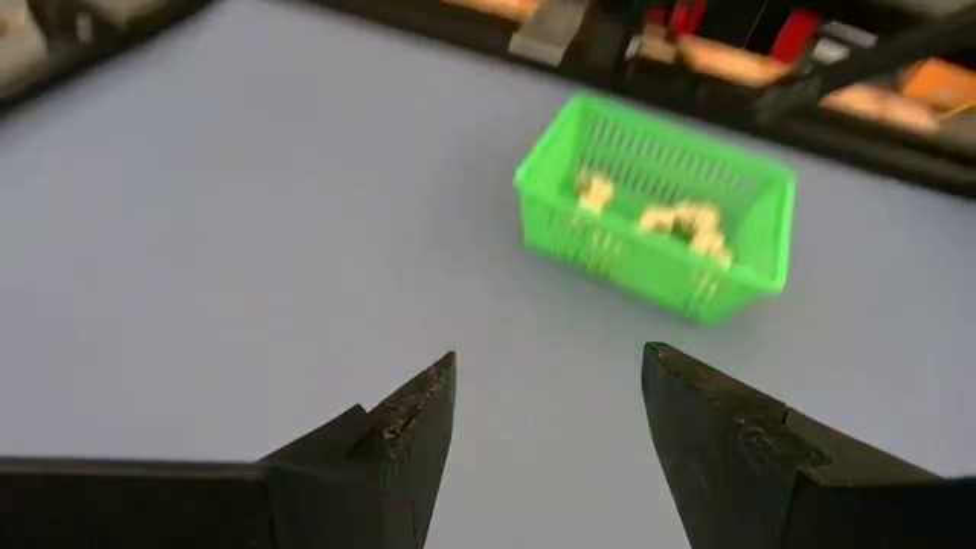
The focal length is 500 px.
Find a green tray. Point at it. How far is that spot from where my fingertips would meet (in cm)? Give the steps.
Where the fingertips would meet: pixel (538, 365), depth ≈ 11.0 cm
Green tray: pixel (665, 165), depth ≈ 34.3 cm
Ahead = object depth - fingertip depth = 34.3 - 11.0 = 23.3 cm
Right of the fingertips ≈ 11.0 cm
Down from the fingertips ≈ -9.8 cm
Distance = sqrt(ahead^2 + right^2 + down^2) = sqrt(23.3^2 + 11.0^2 + (-9.8)^2) = 27.6 cm
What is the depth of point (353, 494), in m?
0.051
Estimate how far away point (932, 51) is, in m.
0.353
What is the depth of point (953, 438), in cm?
27.0
